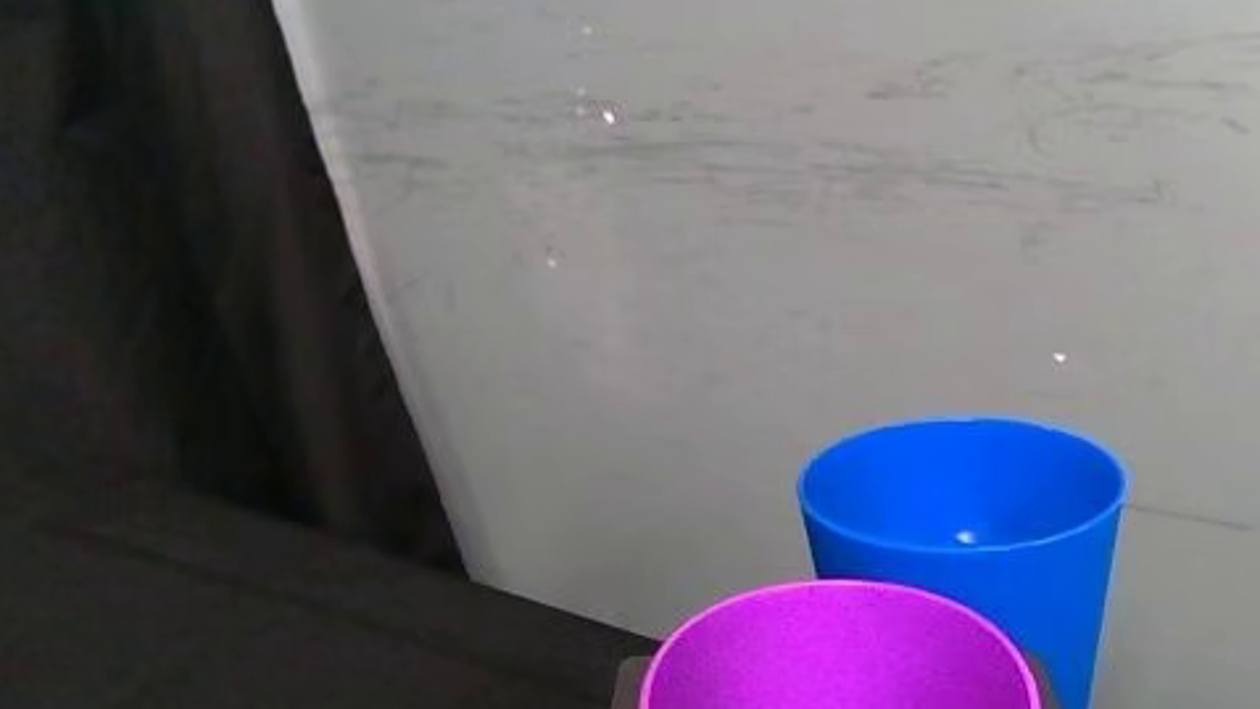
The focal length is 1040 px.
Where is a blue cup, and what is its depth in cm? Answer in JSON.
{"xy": [995, 512], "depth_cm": 23.1}
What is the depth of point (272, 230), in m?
0.812
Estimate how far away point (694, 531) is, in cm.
83.8
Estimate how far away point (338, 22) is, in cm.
85.2
